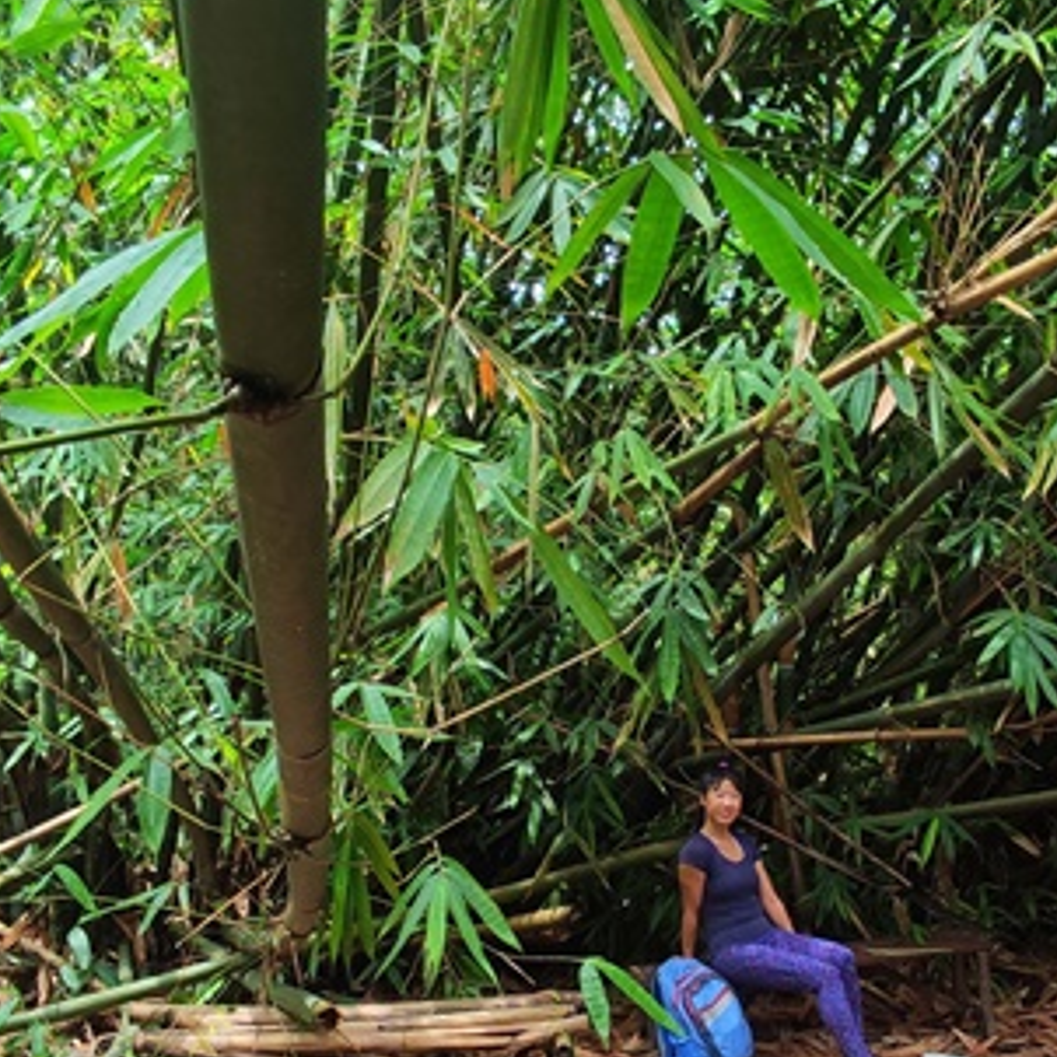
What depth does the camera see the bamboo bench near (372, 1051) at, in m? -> 4.67
